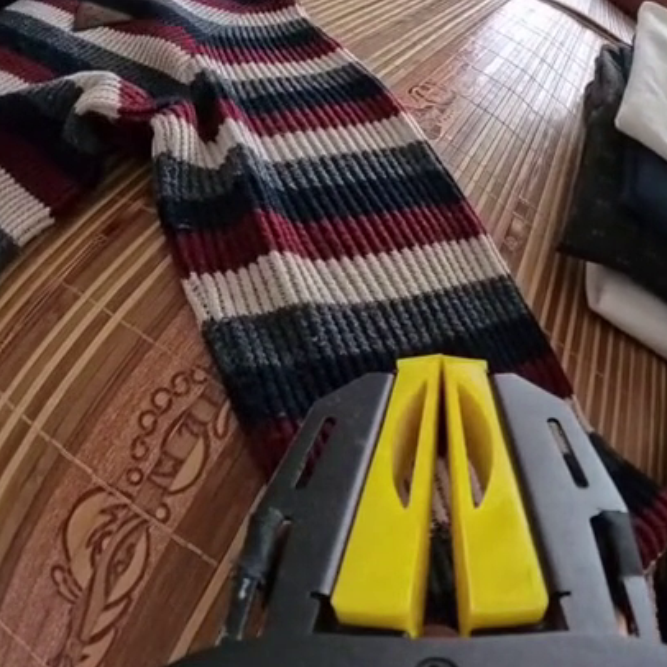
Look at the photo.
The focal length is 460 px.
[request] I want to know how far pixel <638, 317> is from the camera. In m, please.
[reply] 0.274 m, roughly.
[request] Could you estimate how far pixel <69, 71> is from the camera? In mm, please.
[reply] 308 mm, roughly.
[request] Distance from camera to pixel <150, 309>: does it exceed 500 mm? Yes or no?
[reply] No
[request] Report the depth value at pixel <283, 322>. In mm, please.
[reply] That's 223 mm.
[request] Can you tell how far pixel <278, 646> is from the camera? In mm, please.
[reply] Maybe 52 mm.
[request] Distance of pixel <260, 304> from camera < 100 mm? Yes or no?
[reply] No
